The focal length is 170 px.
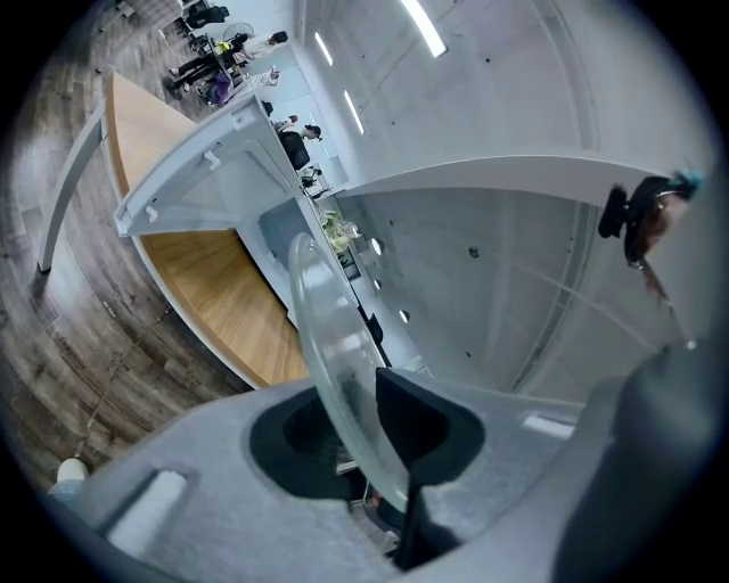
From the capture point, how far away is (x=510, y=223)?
174.6 centimetres

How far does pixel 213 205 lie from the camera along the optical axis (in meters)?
0.240

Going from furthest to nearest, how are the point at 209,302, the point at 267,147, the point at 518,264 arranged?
the point at 518,264, the point at 209,302, the point at 267,147

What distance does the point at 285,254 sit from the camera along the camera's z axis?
71.6 centimetres

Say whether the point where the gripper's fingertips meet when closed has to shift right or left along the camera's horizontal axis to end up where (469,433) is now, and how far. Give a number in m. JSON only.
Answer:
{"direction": "right", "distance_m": 0.027}

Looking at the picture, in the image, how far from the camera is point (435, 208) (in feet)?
9.110

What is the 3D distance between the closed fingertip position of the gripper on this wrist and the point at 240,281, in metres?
0.443

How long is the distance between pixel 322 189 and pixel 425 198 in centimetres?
307.0

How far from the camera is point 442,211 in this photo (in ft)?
8.778

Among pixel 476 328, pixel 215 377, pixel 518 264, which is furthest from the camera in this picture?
pixel 476 328

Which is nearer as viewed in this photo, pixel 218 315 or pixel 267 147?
pixel 267 147

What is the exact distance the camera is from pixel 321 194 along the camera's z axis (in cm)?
454.9

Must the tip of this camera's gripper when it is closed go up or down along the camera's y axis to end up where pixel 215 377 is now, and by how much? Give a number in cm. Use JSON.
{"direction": "down", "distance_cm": 49.6}

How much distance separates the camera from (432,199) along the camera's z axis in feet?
8.950

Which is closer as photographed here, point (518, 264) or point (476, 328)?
point (518, 264)

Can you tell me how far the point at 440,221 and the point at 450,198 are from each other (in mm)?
487

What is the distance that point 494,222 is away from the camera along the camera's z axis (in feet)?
6.382

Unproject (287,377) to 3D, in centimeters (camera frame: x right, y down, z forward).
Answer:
(-20.1, 23.4, 40.5)

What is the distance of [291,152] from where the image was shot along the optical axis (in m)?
1.124

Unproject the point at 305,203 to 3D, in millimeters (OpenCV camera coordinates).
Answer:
(-166, -249, 454)

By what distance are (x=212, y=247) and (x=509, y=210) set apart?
2728 mm

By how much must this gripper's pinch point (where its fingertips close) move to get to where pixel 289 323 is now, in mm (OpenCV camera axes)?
(-270, 70, 469)

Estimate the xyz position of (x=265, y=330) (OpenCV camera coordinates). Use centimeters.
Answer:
(-26.0, 11.1, 41.8)

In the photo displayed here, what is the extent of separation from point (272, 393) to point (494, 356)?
4.359m

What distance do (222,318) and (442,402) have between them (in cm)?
38.2

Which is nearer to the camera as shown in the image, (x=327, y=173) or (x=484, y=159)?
(x=484, y=159)

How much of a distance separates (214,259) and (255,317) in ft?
0.570
